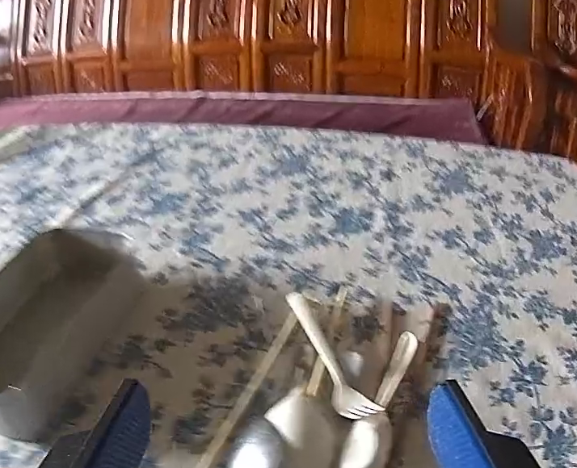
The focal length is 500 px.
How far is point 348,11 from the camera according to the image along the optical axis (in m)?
1.322

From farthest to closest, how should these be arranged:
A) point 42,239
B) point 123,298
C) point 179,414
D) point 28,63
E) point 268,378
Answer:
point 28,63 → point 42,239 → point 123,298 → point 268,378 → point 179,414

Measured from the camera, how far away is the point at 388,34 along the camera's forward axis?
131.6cm

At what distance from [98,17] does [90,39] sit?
0.081 m

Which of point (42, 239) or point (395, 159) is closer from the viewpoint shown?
point (42, 239)

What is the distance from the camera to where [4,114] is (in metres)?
1.450

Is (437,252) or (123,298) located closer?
(123,298)

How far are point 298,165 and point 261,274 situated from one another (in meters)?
0.260

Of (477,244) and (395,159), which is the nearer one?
(477,244)

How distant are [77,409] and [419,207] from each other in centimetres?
44.2

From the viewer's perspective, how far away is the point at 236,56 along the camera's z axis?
1434mm

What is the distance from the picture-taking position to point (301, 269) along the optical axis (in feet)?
1.604

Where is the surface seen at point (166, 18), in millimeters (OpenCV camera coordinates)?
(-383, -690, 1446)

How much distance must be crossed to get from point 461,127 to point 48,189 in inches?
36.42

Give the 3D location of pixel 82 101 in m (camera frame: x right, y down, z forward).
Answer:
(-0.654, -0.430, 1.453)

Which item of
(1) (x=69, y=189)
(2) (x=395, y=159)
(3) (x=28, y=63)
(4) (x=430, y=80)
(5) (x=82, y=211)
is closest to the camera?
(5) (x=82, y=211)

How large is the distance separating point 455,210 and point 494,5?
959 mm

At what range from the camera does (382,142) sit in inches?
30.55

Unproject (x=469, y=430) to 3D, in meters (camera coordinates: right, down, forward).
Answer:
(0.038, 0.040, 0.092)

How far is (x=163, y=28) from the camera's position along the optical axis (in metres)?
1.457

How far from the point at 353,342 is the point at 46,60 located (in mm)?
1667

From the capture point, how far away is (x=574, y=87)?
0.849 meters

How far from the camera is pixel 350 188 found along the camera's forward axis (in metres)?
0.639
